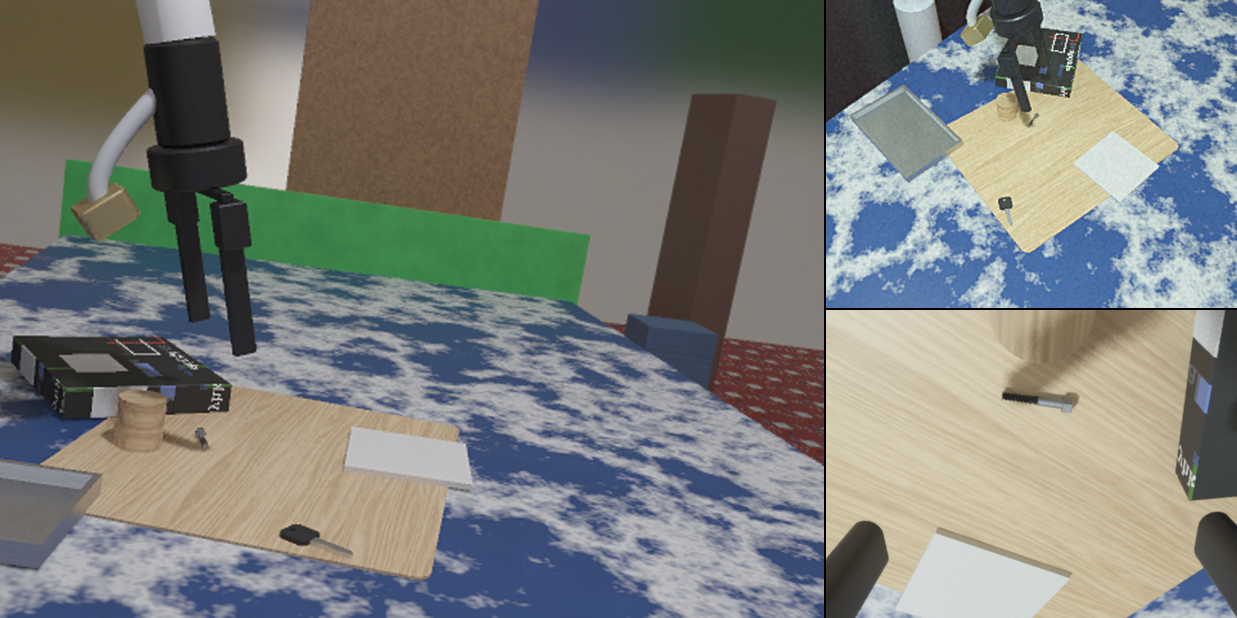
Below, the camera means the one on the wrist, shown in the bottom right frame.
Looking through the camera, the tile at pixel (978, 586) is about 273 millimetres away.
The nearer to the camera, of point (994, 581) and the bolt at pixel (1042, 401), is the bolt at pixel (1042, 401).
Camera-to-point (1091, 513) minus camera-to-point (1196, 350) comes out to 70 millimetres.
